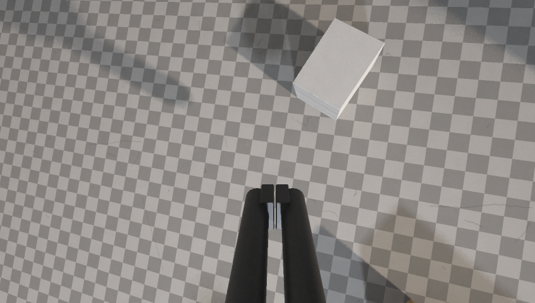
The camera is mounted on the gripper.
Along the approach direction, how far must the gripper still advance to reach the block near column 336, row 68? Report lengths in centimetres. 4.6 cm
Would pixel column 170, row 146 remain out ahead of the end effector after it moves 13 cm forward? no
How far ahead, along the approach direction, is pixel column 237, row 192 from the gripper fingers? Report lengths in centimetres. 5.4 cm
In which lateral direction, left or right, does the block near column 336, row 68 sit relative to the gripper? right
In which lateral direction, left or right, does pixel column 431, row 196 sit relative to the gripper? right
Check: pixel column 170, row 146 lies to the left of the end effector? yes
